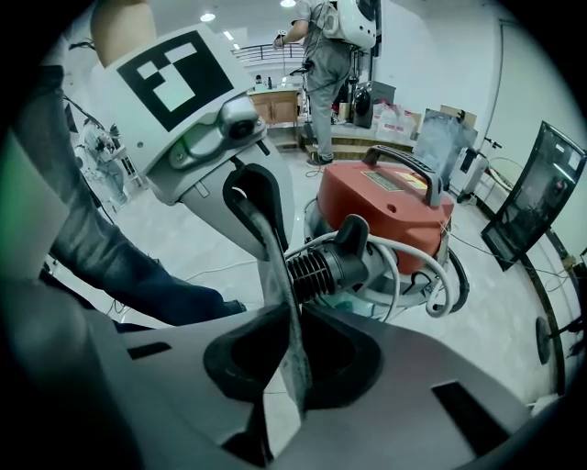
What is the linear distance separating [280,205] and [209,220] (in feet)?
0.212

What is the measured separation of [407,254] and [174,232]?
3.874ft

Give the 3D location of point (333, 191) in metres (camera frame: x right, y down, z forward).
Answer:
(0.049, -0.062, 0.180)

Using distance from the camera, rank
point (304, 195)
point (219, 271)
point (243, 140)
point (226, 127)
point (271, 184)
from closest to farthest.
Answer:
point (226, 127), point (243, 140), point (271, 184), point (219, 271), point (304, 195)

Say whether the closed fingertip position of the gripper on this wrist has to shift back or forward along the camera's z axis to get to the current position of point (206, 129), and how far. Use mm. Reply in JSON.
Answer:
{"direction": "back", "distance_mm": 37}

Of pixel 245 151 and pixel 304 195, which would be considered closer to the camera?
pixel 245 151

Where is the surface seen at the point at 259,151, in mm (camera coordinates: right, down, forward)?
(-33, -73, 106)

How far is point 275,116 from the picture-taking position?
4.186 feet

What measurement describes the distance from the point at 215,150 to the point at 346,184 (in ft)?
0.464

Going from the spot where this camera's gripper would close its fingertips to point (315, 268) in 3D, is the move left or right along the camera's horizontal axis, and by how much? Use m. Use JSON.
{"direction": "right", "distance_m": 0.026}

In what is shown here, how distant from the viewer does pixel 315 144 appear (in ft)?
5.066

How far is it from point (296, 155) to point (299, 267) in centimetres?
174.9

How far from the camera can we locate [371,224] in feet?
0.463

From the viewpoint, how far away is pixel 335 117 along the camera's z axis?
201.3cm

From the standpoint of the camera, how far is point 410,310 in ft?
1.399

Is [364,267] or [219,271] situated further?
[219,271]

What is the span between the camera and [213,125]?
0.230ft

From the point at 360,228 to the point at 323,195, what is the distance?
0.107 meters

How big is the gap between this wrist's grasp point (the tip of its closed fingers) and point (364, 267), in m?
0.090

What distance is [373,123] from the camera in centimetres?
177.8

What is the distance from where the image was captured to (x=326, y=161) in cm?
120.3

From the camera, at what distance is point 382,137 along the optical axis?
5.401ft

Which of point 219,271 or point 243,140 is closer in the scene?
point 243,140

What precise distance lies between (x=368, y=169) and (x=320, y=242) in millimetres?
149

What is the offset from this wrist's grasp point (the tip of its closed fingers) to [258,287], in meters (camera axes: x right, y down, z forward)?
(-0.154, 0.156, 0.425)

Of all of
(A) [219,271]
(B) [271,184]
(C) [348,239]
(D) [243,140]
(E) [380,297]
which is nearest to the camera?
(D) [243,140]

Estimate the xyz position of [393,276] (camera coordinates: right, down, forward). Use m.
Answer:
(0.112, 0.047, 0.138)
